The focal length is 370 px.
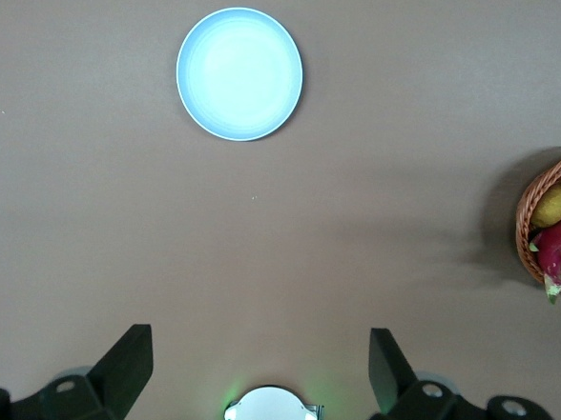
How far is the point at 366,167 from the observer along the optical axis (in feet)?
2.057

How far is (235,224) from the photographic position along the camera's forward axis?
665 millimetres

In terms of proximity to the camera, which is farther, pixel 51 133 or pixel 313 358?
pixel 313 358

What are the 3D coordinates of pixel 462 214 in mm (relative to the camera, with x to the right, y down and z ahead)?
(318, 8, 640)

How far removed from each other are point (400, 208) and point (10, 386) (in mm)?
874

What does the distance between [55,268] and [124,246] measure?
0.148 meters

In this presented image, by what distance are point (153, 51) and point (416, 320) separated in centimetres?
66.5

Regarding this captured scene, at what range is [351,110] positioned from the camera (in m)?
0.605

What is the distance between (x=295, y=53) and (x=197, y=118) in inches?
7.27

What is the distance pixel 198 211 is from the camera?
0.662m

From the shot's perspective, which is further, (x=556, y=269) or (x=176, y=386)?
(x=176, y=386)

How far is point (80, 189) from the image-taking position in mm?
663

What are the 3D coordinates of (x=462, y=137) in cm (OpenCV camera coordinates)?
(30.1, -12.0, 60.7)

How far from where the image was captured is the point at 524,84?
58.1cm

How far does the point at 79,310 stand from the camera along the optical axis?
2.383 feet

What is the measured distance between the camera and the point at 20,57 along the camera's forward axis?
0.610 m

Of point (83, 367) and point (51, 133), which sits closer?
point (51, 133)

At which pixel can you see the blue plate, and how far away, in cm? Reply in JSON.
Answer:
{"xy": [238, 73], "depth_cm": 59.4}
